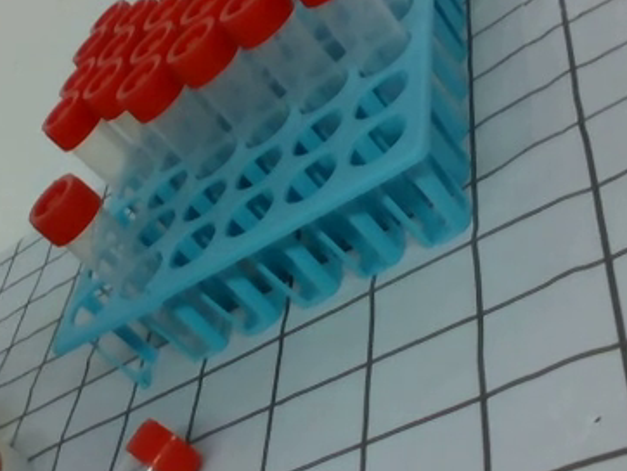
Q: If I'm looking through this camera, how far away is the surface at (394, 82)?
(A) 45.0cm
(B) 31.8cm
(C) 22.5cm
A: (A)
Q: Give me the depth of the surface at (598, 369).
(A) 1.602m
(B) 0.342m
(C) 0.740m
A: (B)
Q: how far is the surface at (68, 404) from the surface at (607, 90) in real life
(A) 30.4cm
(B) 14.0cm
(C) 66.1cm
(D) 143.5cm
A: (A)
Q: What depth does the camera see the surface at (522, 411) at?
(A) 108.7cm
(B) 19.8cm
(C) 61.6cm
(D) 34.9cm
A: (D)
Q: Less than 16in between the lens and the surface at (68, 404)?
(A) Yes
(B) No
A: (B)
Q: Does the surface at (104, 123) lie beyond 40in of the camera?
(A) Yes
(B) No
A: (B)
